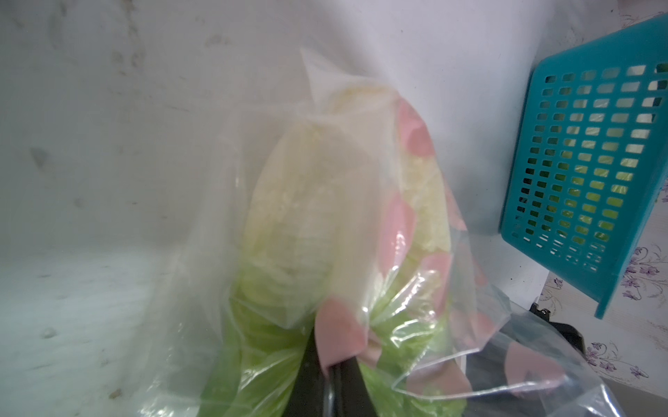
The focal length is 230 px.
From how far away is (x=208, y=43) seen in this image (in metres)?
0.083

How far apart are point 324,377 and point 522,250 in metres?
0.314

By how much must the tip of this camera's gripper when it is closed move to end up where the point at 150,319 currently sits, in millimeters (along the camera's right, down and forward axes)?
(-74, -7, 0)

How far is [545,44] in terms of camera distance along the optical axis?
0.243 m

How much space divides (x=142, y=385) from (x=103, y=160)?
0.091 metres

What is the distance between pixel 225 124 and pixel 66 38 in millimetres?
45

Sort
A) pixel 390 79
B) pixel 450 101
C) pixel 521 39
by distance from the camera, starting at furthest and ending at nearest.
pixel 521 39, pixel 450 101, pixel 390 79

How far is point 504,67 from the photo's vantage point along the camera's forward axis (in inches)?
8.23

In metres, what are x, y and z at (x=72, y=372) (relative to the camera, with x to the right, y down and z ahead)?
(-0.095, 0.058, 0.086)

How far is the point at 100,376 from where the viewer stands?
0.091m

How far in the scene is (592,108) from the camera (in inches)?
7.91

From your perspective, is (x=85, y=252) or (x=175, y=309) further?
(x=175, y=309)

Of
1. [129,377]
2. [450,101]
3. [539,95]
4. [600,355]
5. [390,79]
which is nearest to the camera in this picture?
[129,377]

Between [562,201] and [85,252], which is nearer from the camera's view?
[85,252]

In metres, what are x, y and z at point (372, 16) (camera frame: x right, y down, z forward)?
(0.021, -0.088, 0.116)

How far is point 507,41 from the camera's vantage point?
20.0 cm

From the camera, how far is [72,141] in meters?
0.070

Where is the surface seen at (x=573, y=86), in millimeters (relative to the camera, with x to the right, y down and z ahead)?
(218, -100, 209)

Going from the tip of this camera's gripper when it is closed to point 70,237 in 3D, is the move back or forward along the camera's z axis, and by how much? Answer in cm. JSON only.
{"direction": "back", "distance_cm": 2.0}

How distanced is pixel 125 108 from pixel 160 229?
4.0cm

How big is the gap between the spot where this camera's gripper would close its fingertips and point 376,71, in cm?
12.3

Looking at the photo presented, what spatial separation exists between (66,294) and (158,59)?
0.263 feet

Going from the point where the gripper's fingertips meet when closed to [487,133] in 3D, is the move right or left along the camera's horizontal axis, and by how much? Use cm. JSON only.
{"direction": "right", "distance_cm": 15.0}

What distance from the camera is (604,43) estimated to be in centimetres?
19.0

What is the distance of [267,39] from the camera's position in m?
0.093
